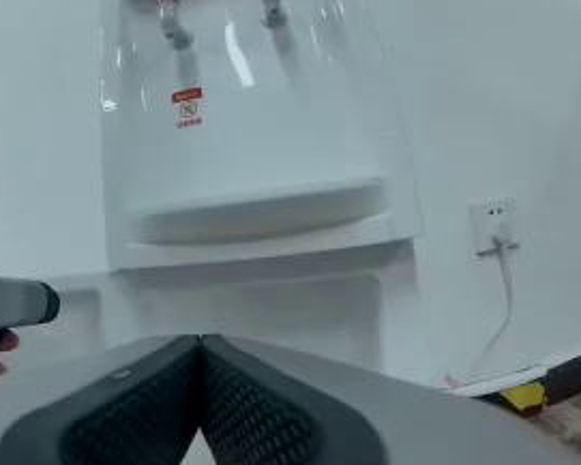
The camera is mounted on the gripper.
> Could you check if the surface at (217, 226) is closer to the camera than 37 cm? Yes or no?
Yes
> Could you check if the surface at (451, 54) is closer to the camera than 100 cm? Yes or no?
Yes
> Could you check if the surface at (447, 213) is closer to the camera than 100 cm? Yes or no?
Yes
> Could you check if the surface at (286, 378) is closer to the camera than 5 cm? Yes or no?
No
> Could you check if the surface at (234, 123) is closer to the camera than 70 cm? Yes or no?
Yes
